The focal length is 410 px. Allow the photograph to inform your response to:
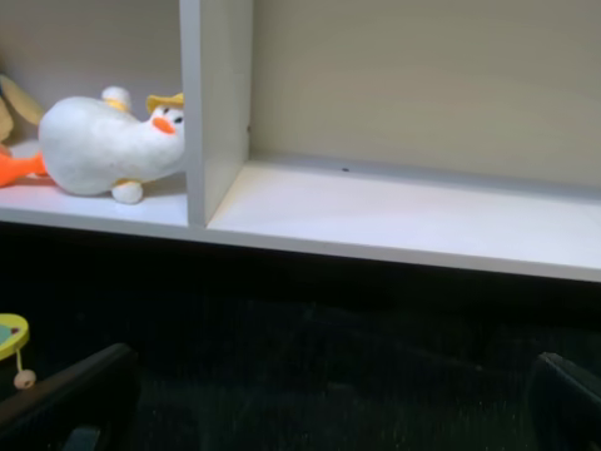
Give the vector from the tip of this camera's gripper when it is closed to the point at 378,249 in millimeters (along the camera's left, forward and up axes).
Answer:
(-52, 214, 13)

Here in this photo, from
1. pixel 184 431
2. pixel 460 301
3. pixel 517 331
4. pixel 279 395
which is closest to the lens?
pixel 184 431

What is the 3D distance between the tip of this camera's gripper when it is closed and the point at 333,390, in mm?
210

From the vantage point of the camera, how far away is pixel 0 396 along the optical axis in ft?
0.900

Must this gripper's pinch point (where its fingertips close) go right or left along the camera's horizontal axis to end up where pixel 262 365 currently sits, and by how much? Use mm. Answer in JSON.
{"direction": "left", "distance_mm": 36}

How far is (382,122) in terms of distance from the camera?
458 mm

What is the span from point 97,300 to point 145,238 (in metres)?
0.105

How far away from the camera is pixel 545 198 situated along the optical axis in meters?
0.434

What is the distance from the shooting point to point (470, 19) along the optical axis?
1.324 ft

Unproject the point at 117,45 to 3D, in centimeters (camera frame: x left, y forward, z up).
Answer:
(18.2, 42.5, 18.0)

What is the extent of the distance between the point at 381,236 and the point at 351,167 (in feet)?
0.504

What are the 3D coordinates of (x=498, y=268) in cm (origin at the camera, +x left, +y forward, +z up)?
(-15.6, 31.0, -3.4)

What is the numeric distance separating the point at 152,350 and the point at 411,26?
0.383 meters

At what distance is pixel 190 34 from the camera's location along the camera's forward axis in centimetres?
25.3

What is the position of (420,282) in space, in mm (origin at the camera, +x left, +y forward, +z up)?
(-122, 409, -58)

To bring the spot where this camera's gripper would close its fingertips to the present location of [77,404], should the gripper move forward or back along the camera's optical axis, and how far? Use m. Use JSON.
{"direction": "back", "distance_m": 0.022}

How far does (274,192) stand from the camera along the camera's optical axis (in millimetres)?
384

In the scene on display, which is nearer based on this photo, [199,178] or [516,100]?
[199,178]

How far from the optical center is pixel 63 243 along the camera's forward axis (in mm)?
441

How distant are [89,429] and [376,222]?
0.950 ft

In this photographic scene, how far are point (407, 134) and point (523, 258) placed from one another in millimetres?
210

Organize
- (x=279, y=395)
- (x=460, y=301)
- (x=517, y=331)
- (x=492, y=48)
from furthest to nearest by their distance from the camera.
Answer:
(x=492, y=48)
(x=460, y=301)
(x=517, y=331)
(x=279, y=395)

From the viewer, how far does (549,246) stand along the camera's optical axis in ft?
1.098

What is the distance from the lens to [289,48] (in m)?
0.427

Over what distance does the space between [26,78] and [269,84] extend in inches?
9.70

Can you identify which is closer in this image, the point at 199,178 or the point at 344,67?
the point at 199,178
